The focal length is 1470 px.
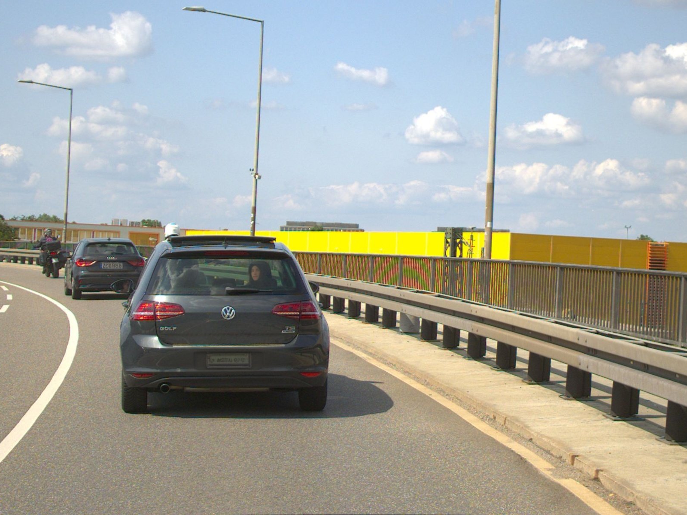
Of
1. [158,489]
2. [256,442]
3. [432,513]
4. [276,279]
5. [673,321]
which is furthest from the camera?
[673,321]

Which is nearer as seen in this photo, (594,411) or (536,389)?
(594,411)

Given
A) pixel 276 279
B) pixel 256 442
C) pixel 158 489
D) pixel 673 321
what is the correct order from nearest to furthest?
1. pixel 158 489
2. pixel 256 442
3. pixel 276 279
4. pixel 673 321

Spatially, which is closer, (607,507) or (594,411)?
(607,507)

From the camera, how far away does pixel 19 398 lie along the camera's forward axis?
13221 mm

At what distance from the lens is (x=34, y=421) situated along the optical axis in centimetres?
1163

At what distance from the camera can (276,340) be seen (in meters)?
11.3

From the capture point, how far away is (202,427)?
11.3 meters

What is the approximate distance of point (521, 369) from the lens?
49.8ft

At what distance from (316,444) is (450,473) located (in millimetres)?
1958

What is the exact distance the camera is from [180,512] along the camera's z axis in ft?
25.9

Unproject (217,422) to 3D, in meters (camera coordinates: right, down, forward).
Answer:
(-1.00, 1.31, 11.71)

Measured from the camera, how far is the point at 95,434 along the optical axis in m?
10.9

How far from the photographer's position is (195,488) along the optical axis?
863 cm

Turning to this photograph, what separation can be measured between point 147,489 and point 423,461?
208cm

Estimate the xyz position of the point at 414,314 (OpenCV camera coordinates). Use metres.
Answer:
(0.99, 0.78, 20.50)

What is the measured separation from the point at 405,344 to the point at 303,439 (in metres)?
7.65

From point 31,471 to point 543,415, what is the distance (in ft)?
14.2

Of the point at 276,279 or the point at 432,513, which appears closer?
the point at 432,513

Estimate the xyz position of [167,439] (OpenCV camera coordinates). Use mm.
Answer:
(-1279, 1313, 10694)

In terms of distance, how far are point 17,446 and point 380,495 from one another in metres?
3.09

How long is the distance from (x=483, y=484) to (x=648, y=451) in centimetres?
140

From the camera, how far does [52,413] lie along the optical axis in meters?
12.1
